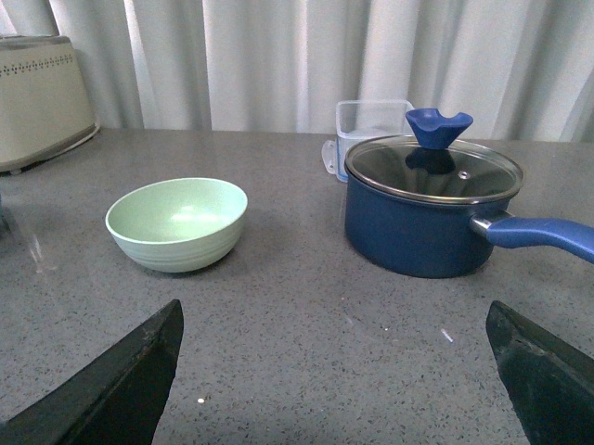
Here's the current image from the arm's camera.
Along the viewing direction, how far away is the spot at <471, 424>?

23.3 cm

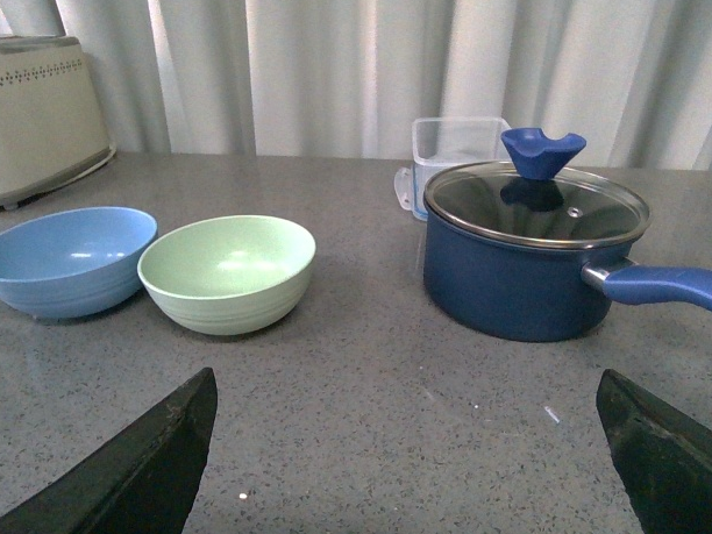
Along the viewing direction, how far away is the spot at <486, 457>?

26.5 cm

